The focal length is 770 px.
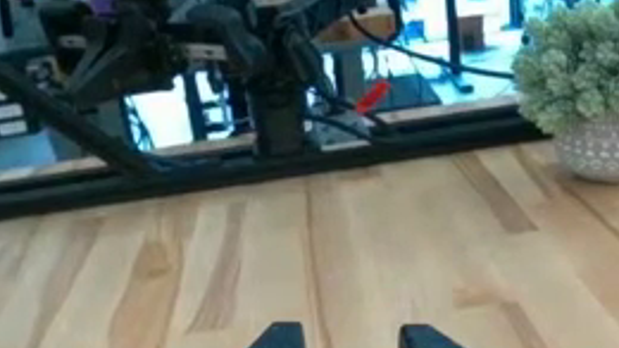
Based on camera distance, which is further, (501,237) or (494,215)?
(494,215)

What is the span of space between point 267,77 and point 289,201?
0.395 ft

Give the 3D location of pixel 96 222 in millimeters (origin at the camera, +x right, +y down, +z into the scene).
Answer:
(-198, 46, 715)

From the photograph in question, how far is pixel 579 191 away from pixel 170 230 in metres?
0.343

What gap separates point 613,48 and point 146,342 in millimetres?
394

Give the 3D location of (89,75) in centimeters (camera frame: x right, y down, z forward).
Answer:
(-16.1, -7.1, 57.1)

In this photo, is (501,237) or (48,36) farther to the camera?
(48,36)

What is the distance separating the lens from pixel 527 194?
63.4cm

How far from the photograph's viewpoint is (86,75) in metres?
0.572

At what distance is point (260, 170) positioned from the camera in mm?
756

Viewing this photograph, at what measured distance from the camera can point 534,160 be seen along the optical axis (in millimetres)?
706

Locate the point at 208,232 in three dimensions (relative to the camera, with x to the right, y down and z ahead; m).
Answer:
(-0.086, 0.050, 0.655)

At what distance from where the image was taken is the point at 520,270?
509mm

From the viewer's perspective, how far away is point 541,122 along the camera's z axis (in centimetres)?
60.9

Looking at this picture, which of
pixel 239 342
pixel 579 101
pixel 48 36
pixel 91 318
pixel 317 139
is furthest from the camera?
pixel 317 139

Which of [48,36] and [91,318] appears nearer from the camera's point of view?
[91,318]

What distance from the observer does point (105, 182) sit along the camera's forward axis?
764 mm

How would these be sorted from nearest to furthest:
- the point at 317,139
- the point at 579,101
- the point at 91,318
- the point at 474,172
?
the point at 91,318 < the point at 579,101 < the point at 474,172 < the point at 317,139

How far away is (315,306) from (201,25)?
0.223 m

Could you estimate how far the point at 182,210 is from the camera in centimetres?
71.7

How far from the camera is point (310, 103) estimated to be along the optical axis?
829 millimetres

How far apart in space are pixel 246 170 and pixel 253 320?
11.00 inches

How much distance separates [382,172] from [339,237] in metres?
0.145
